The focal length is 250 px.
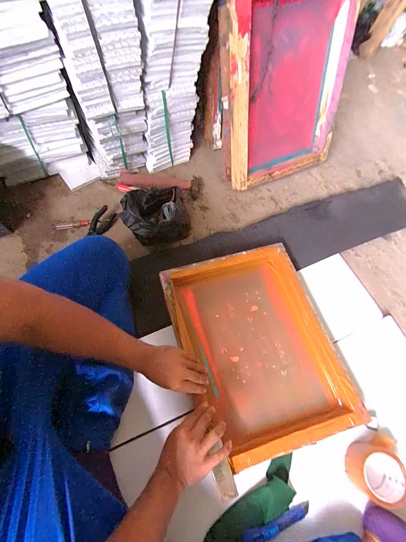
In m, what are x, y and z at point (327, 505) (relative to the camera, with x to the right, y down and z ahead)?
(0.245, 0.473, 0.532)

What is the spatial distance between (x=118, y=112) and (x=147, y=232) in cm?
31.8

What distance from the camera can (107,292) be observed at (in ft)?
1.975

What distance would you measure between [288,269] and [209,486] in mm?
523

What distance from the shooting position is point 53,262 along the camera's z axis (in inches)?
20.71

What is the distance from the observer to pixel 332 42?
0.708m

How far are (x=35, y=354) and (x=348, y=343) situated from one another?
728 mm

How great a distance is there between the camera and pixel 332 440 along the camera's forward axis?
0.595 metres

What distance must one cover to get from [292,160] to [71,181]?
0.757 m

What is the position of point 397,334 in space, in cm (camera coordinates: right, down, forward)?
(49.4, 16.4, 70.2)

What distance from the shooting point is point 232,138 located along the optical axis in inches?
28.78

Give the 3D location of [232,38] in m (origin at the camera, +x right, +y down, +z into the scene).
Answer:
(0.063, -0.551, 0.596)

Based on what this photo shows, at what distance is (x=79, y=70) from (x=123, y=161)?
10.66 inches

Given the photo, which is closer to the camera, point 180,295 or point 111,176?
point 180,295

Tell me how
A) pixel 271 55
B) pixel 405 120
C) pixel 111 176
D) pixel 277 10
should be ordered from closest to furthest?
pixel 277 10 < pixel 271 55 < pixel 111 176 < pixel 405 120

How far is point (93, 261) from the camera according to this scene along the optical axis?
1.864 feet

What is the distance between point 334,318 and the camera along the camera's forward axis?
2.324ft

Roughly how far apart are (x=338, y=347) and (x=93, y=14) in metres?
0.922

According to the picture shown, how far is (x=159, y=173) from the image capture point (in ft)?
2.737

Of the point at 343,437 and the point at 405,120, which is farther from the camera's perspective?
the point at 405,120

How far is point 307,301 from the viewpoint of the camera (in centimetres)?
68.3

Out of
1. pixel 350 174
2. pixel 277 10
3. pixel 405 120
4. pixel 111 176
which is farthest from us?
pixel 405 120

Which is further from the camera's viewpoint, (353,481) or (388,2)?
(388,2)
